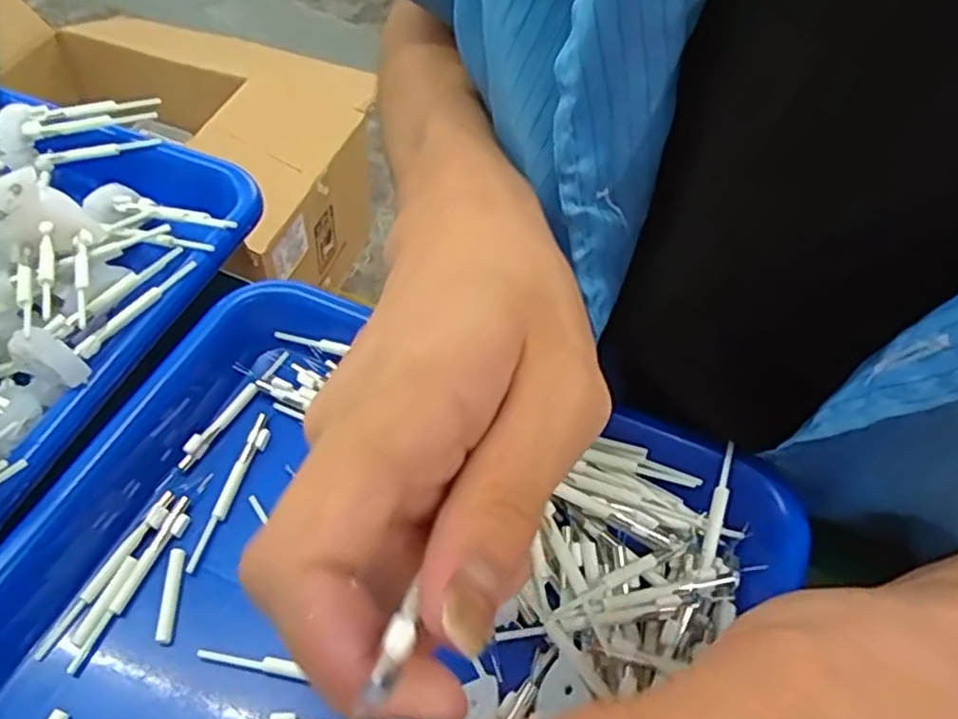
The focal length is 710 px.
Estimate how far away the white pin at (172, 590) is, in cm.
25.0
